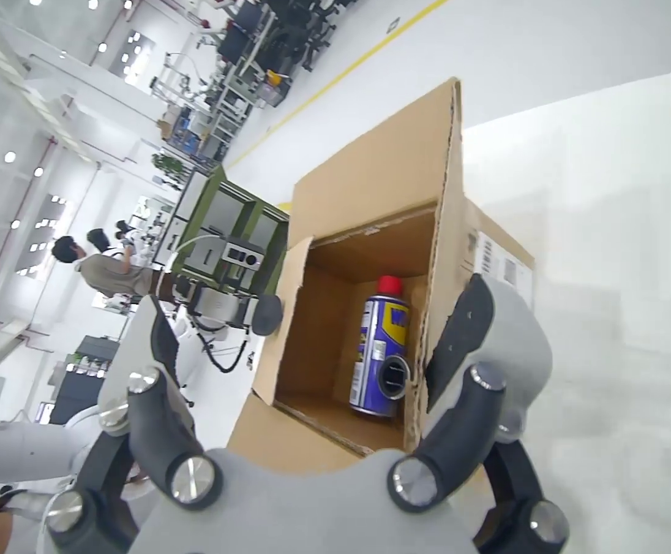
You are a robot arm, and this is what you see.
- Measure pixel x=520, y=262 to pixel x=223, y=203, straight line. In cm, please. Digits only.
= 192.3
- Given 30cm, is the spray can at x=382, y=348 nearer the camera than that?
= no
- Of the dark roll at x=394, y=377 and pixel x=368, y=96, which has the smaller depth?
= dark roll at x=394, y=377
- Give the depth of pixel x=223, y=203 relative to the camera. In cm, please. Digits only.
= 191.4
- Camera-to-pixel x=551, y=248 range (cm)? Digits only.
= 33.4
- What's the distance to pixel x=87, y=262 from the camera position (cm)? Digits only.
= 226.6
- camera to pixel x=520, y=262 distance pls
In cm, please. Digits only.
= 32.2
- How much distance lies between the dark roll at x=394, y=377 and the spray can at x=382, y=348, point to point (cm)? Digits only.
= 4.1
